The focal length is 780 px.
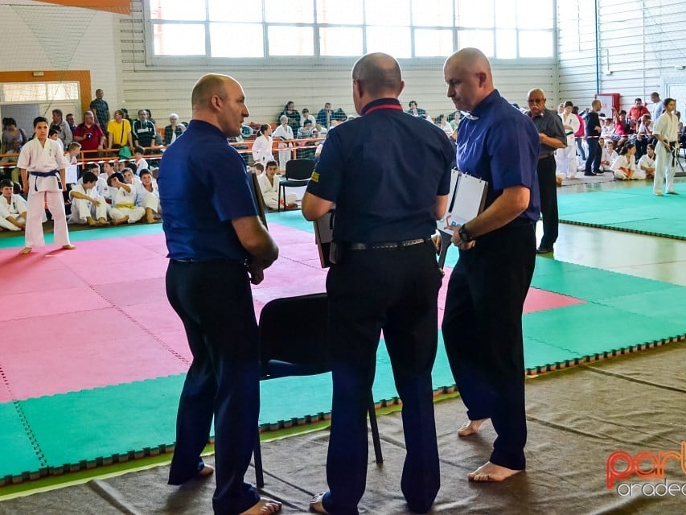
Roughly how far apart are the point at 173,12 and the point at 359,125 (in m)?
18.8

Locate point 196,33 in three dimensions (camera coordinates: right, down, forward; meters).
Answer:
(-3.84, -5.87, 20.62)

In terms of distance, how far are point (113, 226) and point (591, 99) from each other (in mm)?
17856

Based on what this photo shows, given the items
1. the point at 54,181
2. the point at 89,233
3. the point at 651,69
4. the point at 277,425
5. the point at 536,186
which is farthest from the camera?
the point at 651,69

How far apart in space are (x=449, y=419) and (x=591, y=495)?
3.42ft

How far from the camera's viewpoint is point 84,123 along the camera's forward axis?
16279mm

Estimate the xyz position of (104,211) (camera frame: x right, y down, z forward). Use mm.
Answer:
(-3873, -750, 12774)

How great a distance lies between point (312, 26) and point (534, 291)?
1682 centimetres

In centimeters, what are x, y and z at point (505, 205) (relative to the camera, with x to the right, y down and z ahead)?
(68, -22, 327)

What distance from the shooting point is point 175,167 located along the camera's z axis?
3029mm

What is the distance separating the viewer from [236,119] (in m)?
3.15

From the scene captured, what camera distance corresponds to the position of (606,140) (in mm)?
19831

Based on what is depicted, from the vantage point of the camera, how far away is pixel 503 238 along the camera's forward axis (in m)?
3.39

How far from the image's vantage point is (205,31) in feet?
68.0

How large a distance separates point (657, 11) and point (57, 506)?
2342 centimetres

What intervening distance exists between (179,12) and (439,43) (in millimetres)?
8273

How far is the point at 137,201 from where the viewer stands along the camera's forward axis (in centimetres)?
1344

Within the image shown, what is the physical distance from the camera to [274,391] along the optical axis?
4694 mm

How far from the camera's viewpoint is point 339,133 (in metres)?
2.90

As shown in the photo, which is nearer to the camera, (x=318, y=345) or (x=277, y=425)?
(x=318, y=345)

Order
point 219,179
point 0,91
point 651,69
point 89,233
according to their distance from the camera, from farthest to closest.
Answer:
1. point 651,69
2. point 0,91
3. point 89,233
4. point 219,179

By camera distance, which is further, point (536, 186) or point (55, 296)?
point (55, 296)
